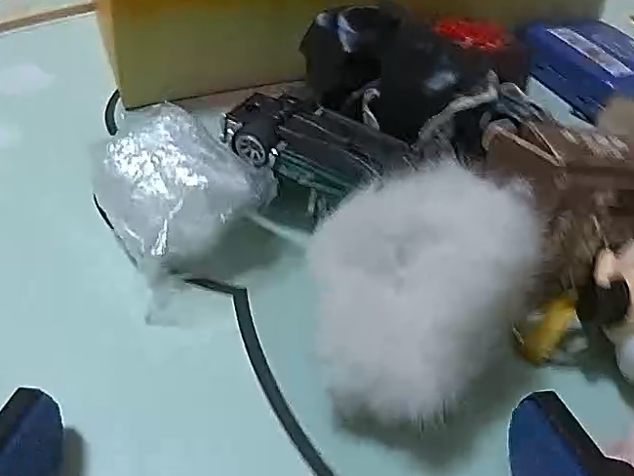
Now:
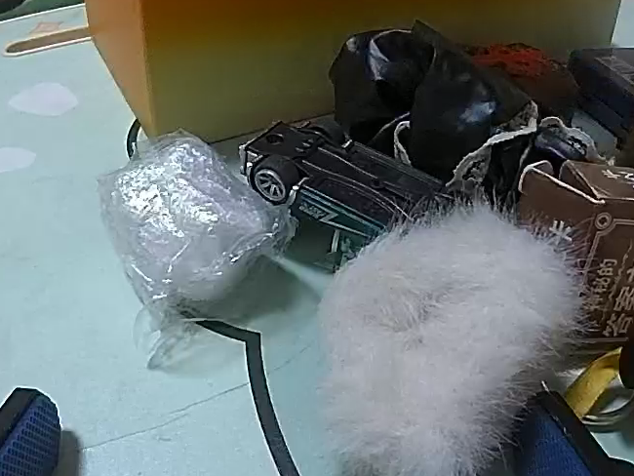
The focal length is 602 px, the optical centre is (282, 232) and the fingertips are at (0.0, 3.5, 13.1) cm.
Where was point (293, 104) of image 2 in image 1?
[265, 75]
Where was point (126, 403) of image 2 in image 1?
[124, 358]
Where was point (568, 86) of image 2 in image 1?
[523, 56]
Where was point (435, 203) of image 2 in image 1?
[405, 161]
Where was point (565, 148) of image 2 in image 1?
[522, 113]
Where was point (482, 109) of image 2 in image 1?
[445, 77]
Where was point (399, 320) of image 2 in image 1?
[379, 265]
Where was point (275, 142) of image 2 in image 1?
[253, 111]
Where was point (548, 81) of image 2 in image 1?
[505, 51]
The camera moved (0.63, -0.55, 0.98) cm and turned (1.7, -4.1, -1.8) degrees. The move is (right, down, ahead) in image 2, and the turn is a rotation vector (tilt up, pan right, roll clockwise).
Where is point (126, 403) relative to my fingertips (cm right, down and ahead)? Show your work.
Match in image 1: (124, 358)
Lens distortion: small
With the camera's turn undone = (124, 358) rotated by (-1.7, 4.1, 1.8) degrees = (164, 370)
Parallax in x = 164 - 126 = 38 px
Pixels from centre = 164 - 282 = -118 px
Depth = (focal length * move right - pixels from centre * move ahead) / parallax = (602 * 0.63 - (-118) * 0.98) / 38 = (379.26 - (-115.64)) / 38 = 494.9 / 38 = 13.0 cm
Right of the camera: about -3.6 cm
Down from the camera: about 3.9 cm
Offset = (right, down, depth) - fingertips = (-3.6, 3.9, 13.0) - (0.0, 3.5, 13.1) = (-3.6, 0.4, -0.1) cm
Between the fingers? maybe
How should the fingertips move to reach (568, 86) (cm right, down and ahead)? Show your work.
Match in image 1: (523, 56)
Lens distortion: too large to triangulate
Depth: about 18.8 cm
Right of the camera: about 9.9 cm
Down from the camera: about -5.1 cm
Offset = (right, down, depth) - fingertips = (9.9, -5.1, 18.8) - (0.0, 3.5, 13.1) = (9.9, -8.6, 5.7) cm
Between the fingers? no
